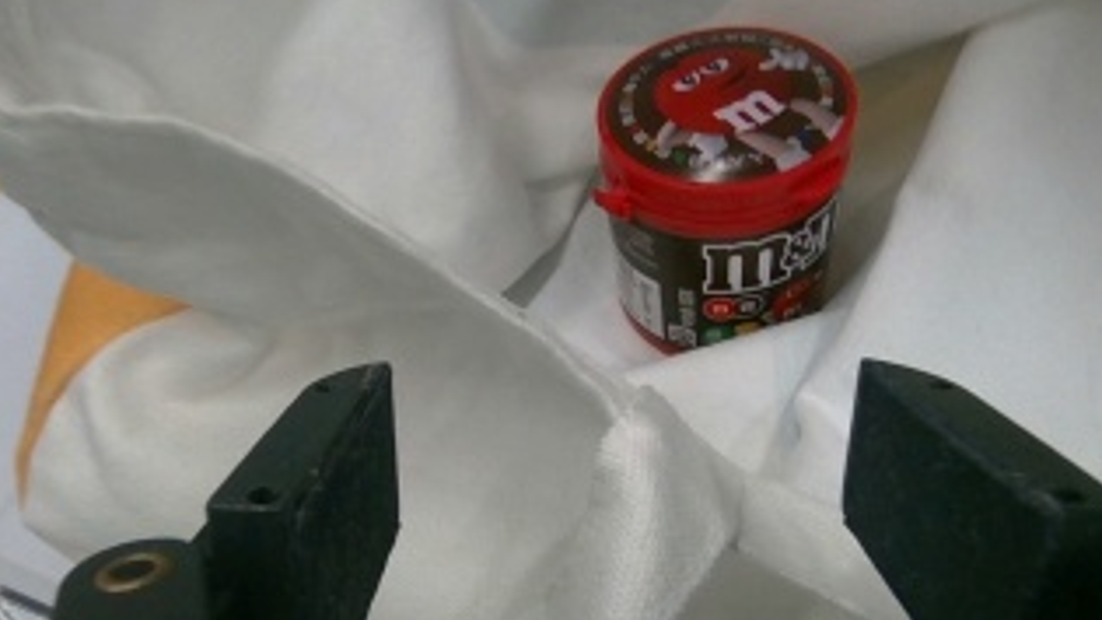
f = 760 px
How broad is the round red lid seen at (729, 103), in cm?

5.9 cm.

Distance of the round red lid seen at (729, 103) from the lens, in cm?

18.5 cm.

